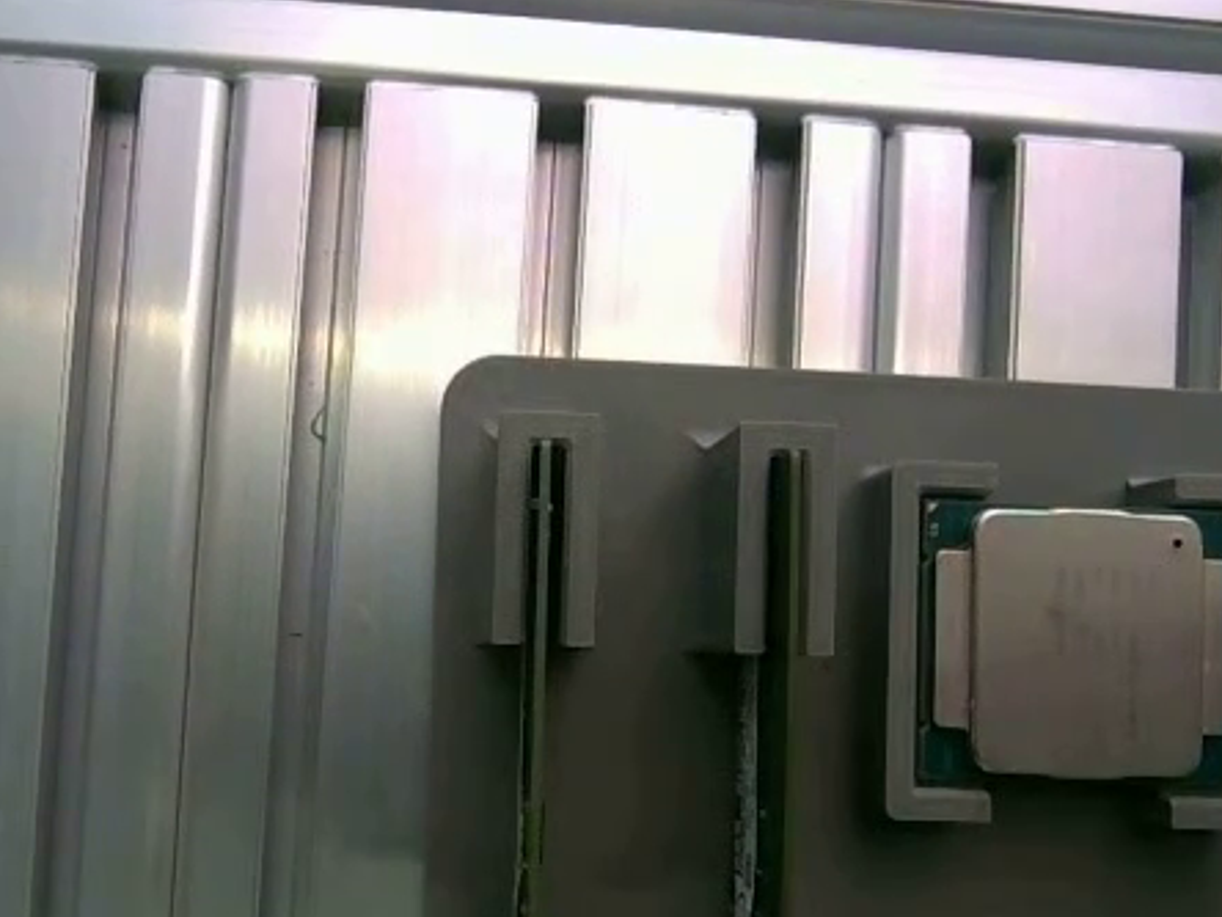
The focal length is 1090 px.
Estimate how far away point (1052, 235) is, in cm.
19.6
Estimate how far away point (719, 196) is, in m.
0.194
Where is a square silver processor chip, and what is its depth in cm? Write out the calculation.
Location: (1085, 596)
Opposite edges: (1087, 510), (1087, 777)
Apparent size = 777 - 510 = 267 px
True size ≈ 4.3 cm
Depth = focal length · true size / apparent size = 1090 · 4.3 / 267 = 17.6 cm
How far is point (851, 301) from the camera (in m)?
0.195
